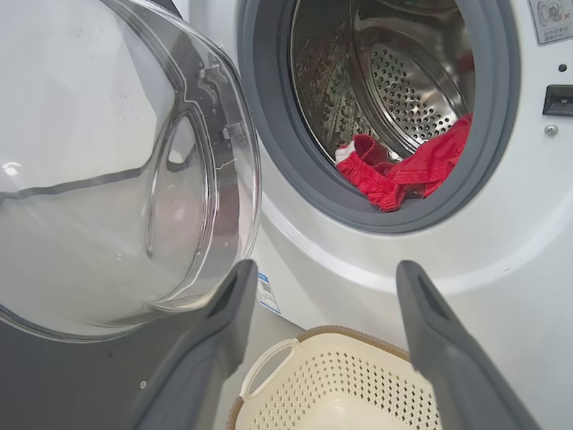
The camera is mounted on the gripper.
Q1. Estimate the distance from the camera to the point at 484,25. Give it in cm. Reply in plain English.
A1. The camera is 24 cm from the point at 484,25.

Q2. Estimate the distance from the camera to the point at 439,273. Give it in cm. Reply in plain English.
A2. The camera is 38 cm from the point at 439,273.

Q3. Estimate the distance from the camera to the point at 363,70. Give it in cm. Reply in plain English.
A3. The camera is 65 cm from the point at 363,70.

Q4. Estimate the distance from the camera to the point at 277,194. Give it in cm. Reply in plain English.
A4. The camera is 52 cm from the point at 277,194.

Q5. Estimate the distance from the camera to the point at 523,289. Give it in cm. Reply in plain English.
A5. The camera is 29 cm from the point at 523,289.

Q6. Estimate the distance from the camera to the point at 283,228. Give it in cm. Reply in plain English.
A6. The camera is 53 cm from the point at 283,228.

